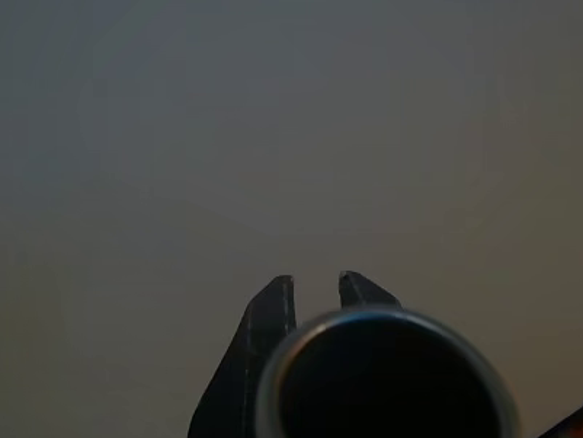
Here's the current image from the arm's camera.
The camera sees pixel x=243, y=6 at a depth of 13.1 in.
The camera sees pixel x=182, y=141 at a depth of 14.9 in.
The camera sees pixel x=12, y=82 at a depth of 12.6 in.
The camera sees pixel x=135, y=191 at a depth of 15.5 in.
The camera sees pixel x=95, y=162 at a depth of 14.6 in.
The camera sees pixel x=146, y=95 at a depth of 13.8 in.
